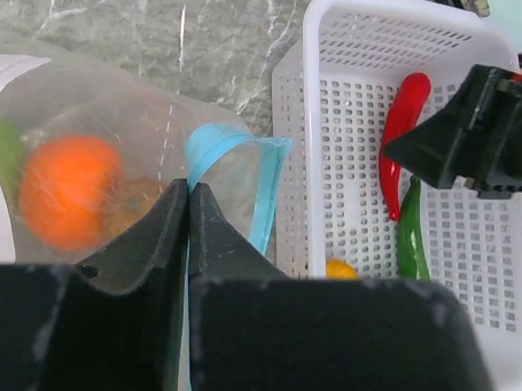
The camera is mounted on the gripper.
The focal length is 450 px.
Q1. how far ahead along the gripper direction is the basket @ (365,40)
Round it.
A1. around 25 cm

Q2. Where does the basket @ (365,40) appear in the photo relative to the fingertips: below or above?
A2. above

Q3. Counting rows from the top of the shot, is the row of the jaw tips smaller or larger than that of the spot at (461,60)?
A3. larger

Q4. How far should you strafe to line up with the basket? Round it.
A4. right 14 cm

